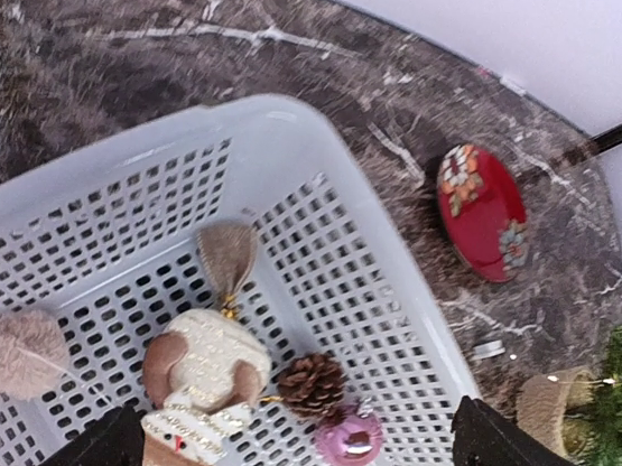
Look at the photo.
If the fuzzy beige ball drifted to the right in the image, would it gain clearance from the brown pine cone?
no
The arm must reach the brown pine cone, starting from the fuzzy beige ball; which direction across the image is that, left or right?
right
